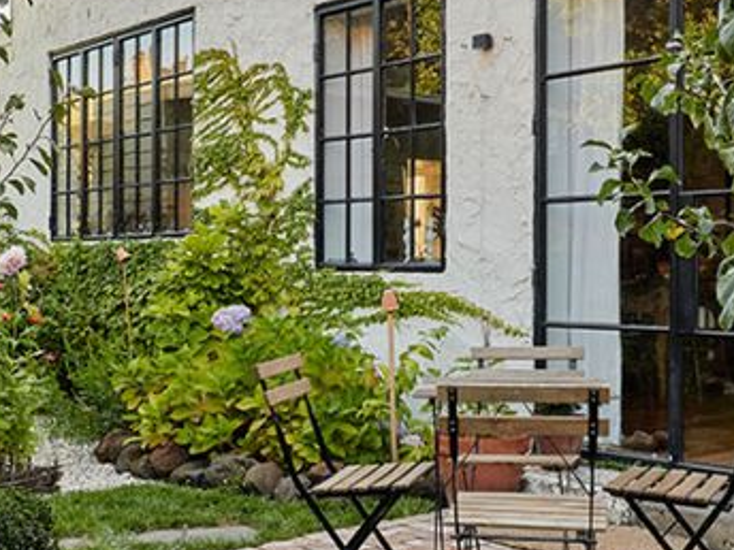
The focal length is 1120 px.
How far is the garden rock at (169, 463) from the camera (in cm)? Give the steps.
Edges: (146, 459), (188, 459)
True size: about 25.7 cm
Size in the image = 188 - 146 = 42 px
Distance = focal length * true size / size in the image = 1120 * 25.7 / 42 = 685.3 cm
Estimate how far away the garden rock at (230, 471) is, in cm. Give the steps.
Edges: (205, 468), (248, 468)
True size: about 25.0 cm
Size in the image = 248 - 205 = 43 px
Distance = focal length * true size / size in the image = 1120 * 25.0 / 43 = 651.2 cm
